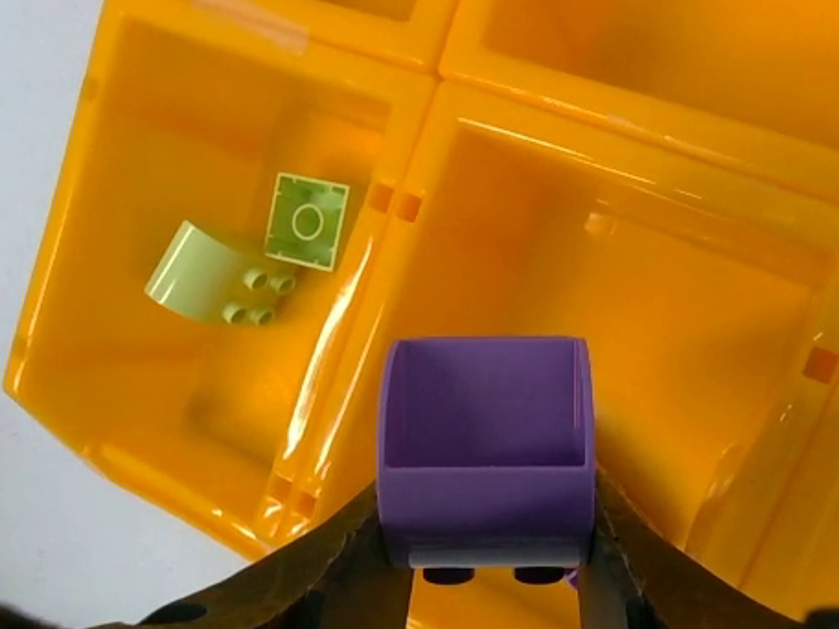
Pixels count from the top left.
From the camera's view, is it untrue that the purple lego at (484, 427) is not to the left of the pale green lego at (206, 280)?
no
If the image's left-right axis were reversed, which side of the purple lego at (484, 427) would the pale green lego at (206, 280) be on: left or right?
right
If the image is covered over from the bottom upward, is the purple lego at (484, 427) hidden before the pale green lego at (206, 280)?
yes
